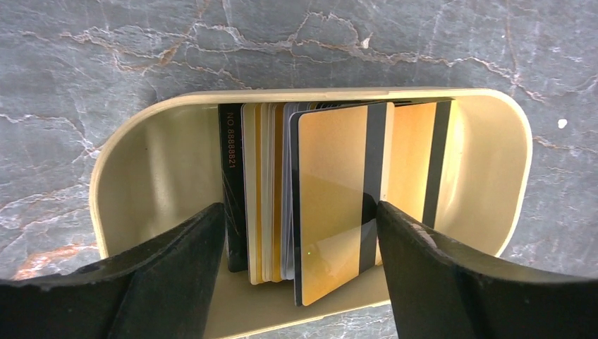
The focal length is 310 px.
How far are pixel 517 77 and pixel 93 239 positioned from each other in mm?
251

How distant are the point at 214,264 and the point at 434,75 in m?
0.15

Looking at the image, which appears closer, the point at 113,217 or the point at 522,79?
the point at 113,217

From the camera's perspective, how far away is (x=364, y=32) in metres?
0.15

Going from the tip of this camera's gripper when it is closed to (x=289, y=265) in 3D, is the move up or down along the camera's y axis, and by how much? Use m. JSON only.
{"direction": "down", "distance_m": 0.023}

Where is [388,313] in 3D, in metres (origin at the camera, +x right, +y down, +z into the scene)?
(0.059, 0.100, 0.212)

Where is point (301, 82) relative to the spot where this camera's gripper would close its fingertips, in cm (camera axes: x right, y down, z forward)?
(0.1, -6.1, 0.0)

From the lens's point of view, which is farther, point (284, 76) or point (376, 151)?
point (284, 76)

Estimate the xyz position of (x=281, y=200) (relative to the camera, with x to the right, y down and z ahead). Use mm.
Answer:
(-9, 12, 126)

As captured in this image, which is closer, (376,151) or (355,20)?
(376,151)

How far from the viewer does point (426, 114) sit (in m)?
0.15

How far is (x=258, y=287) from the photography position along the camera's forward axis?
0.487 ft

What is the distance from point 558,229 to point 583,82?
11.3cm

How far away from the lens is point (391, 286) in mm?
122

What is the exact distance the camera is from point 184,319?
0.315 feet

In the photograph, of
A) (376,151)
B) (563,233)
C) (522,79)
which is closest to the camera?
(376,151)

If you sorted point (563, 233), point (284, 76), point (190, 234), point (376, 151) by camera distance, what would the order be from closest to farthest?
point (190, 234), point (376, 151), point (284, 76), point (563, 233)

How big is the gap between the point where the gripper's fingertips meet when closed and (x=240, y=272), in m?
0.05

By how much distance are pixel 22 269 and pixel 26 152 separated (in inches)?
2.22

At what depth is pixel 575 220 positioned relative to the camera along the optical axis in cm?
24.0

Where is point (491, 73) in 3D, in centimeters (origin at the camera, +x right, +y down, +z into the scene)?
(11.1, -5.7, 17.8)

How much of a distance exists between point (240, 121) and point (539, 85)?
0.19 m

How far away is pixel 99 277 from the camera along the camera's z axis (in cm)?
6.3

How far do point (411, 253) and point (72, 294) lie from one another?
8.9cm

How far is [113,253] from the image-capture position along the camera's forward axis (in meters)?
0.11

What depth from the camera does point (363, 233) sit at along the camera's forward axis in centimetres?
13.8

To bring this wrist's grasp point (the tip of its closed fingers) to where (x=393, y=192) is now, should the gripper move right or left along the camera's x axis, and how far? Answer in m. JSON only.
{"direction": "right", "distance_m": 0.048}
